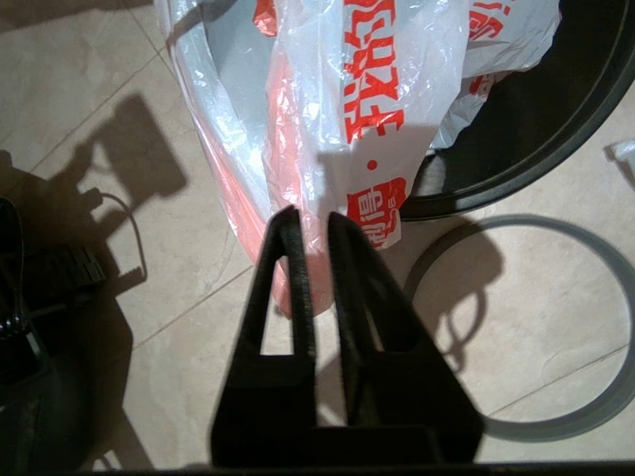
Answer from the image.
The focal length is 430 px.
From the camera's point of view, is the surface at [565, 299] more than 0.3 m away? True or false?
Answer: true
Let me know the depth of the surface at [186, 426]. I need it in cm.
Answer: 58.5 cm
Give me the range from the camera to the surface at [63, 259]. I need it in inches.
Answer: 19.4 in
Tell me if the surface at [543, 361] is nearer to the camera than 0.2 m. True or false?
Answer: false
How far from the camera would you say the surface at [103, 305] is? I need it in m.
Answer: 0.595 m
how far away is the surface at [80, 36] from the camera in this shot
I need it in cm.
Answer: 57.5 cm
